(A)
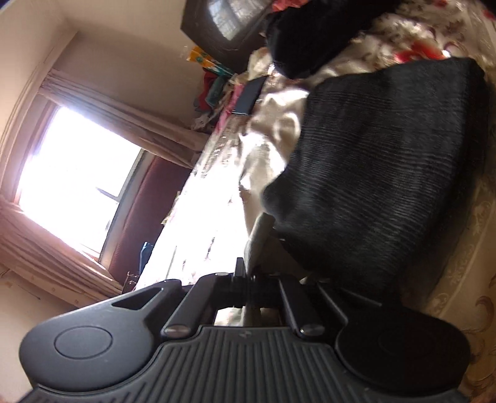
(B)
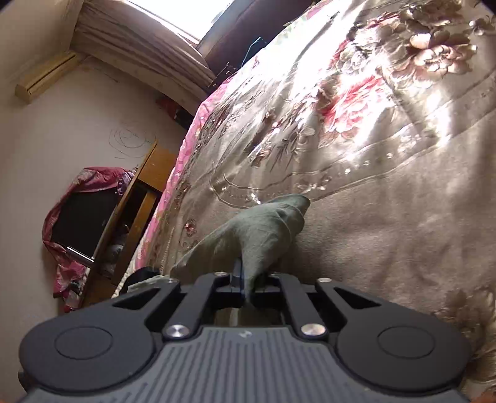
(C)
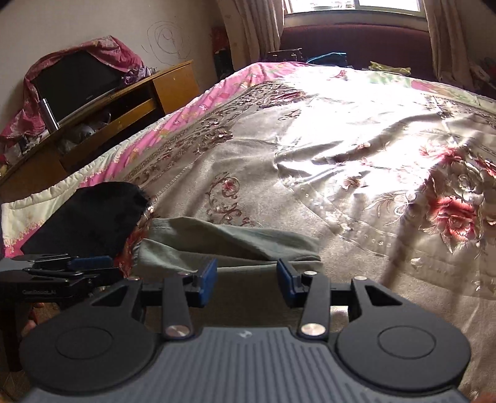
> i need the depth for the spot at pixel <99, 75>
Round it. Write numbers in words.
One hundred eight centimetres
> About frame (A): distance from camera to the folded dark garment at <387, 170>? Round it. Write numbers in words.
Fifteen centimetres
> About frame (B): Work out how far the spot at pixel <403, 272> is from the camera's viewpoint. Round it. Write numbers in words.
Eleven centimetres
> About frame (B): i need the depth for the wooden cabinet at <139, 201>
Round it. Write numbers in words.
One hundred thirty-eight centimetres
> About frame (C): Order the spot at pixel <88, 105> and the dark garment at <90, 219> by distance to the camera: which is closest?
The dark garment at <90, 219>
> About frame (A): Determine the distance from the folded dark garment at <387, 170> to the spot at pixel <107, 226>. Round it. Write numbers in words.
Two hundred seventy centimetres
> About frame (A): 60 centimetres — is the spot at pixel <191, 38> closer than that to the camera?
No
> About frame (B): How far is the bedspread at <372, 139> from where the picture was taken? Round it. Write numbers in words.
Eighteen centimetres
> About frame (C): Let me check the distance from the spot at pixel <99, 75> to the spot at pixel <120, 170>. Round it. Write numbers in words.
One hundred eleven centimetres
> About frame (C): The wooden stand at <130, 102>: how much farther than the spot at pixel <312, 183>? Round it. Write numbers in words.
Seventy-seven centimetres
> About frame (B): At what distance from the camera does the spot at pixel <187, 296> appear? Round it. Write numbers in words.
Seven centimetres
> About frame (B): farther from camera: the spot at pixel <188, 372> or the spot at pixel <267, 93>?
The spot at pixel <267, 93>
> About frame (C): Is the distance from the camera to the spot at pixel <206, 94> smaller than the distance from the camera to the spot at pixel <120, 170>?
No
